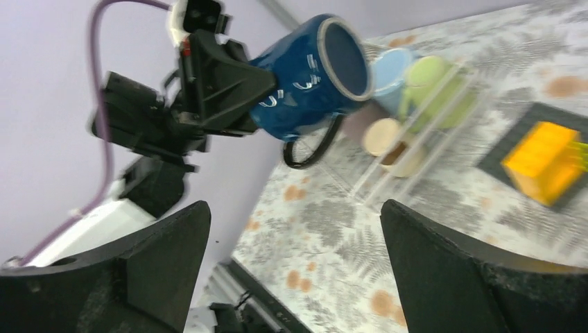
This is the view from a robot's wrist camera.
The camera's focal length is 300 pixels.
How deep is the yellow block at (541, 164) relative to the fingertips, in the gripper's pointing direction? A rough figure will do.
130 millimetres
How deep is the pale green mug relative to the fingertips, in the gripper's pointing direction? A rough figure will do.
307 millimetres
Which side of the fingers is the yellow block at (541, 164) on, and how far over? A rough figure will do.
267 millimetres to the right
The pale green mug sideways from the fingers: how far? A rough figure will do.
188 millimetres to the right
